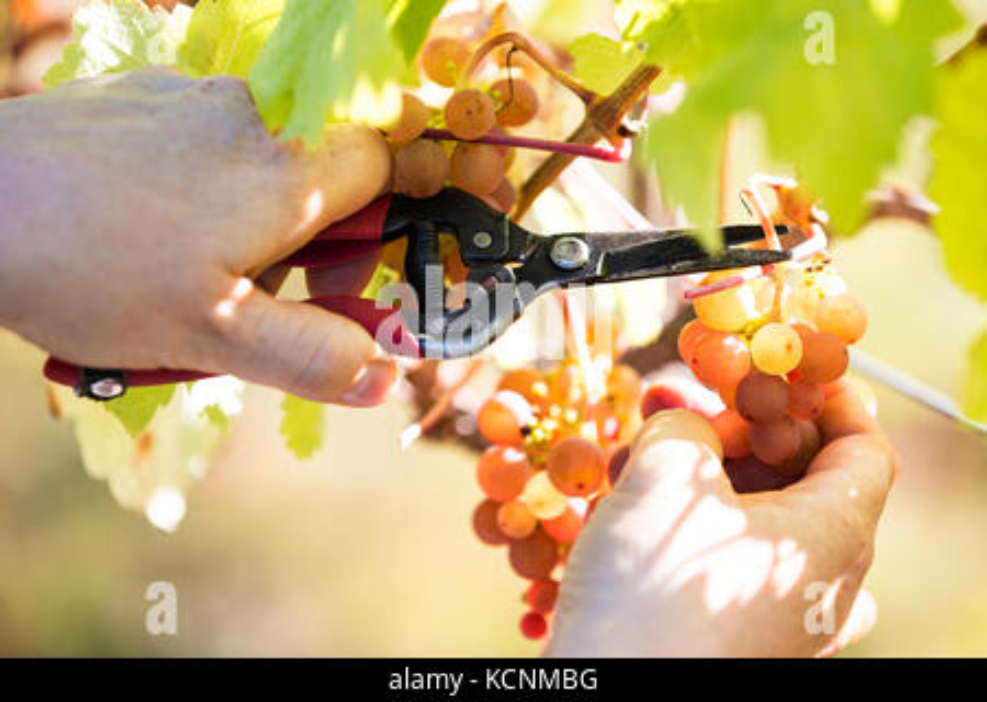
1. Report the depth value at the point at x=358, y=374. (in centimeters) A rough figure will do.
37 centimeters
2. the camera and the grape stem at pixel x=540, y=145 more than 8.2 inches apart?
yes
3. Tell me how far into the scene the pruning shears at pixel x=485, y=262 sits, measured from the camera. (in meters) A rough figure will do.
0.40 meters
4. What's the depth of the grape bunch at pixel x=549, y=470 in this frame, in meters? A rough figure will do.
0.43 meters
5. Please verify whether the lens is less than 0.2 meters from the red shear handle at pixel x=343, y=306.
no
